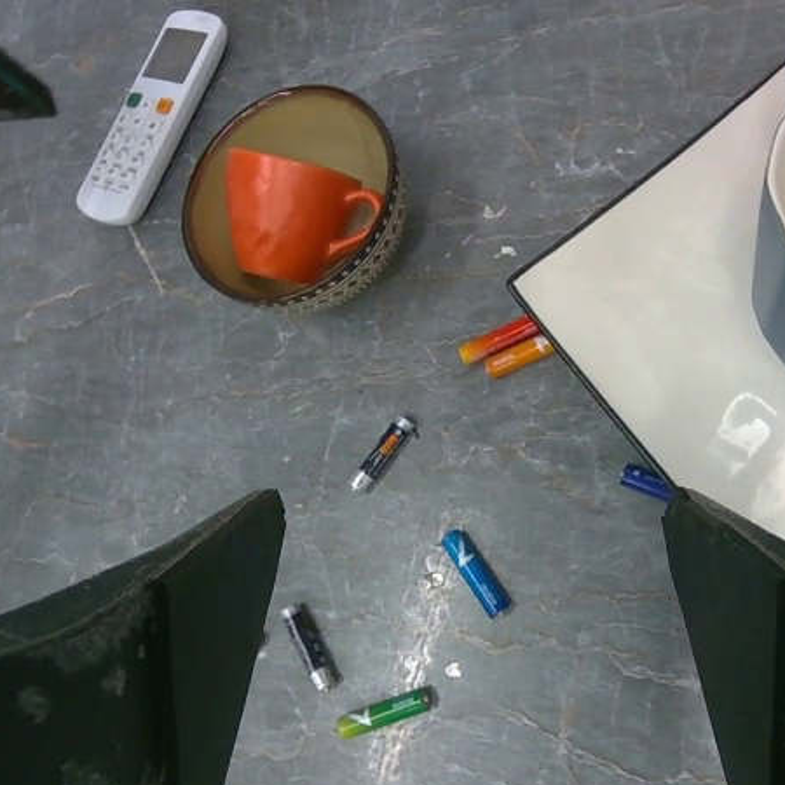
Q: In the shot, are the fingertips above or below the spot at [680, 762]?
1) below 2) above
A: 2
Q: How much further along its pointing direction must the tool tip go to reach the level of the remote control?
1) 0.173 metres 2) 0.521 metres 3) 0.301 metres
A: 3
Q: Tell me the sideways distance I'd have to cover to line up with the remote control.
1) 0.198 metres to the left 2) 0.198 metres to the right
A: 1
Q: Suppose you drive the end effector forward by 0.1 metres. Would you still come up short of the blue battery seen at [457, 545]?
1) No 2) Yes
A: 1
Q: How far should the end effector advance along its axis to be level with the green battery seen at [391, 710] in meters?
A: 0.011 metres
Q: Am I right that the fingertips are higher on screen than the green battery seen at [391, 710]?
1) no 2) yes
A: 2
